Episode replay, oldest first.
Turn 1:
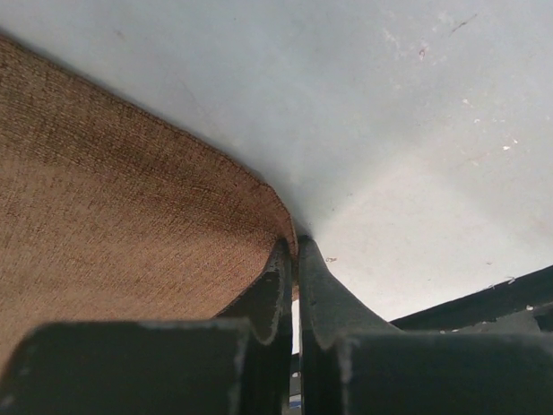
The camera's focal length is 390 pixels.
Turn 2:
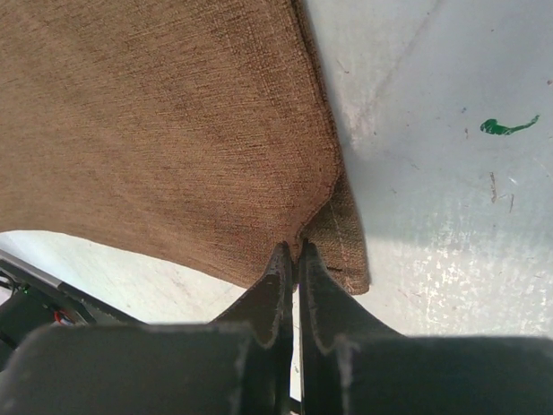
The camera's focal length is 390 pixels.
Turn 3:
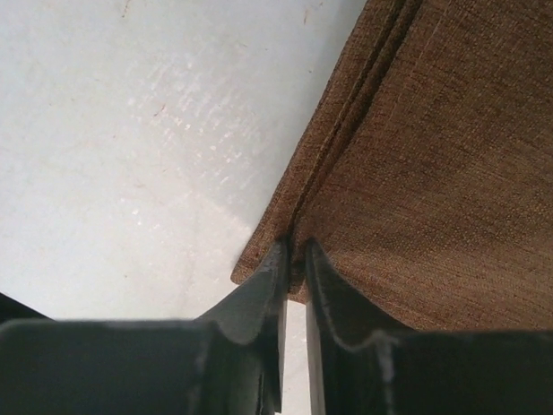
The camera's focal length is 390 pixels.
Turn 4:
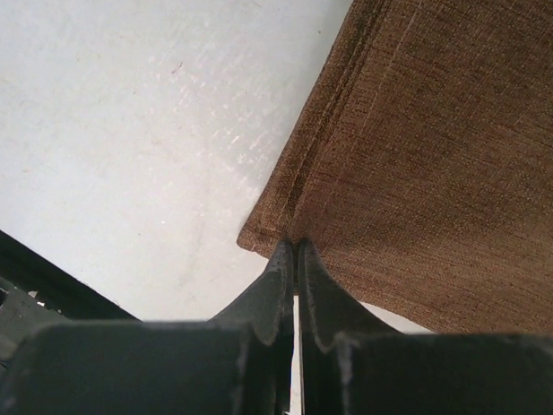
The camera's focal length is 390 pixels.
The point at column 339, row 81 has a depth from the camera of 127 millimetres.
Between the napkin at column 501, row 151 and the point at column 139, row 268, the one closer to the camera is the napkin at column 501, row 151.
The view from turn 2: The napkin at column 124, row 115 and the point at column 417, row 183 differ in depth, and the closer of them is the point at column 417, row 183.
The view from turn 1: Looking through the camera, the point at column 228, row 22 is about 83 millimetres away.
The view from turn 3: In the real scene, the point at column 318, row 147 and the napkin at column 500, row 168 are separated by 62 millimetres, point to point.
